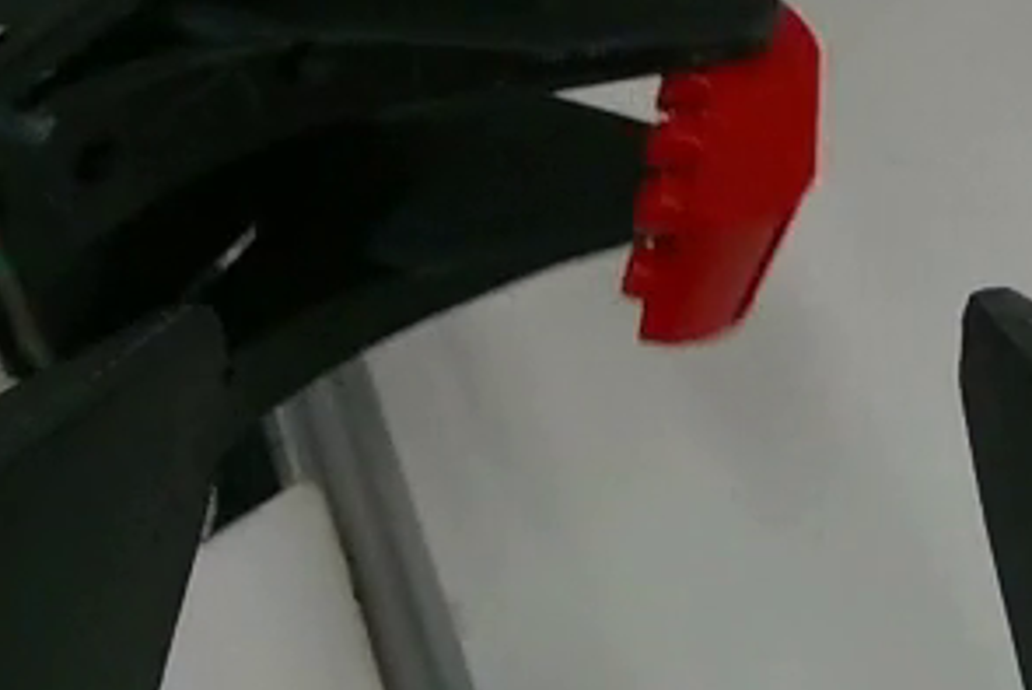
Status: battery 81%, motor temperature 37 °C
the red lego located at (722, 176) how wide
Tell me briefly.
Close to 2.5 centimeters.

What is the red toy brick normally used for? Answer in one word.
Building

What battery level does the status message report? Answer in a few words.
81%

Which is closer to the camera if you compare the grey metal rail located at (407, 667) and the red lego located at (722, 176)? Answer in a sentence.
The red lego is nearer the lens.

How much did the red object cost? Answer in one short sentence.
I can't tell its price from the photo.

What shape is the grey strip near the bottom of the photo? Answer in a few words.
Long, straight and narrow

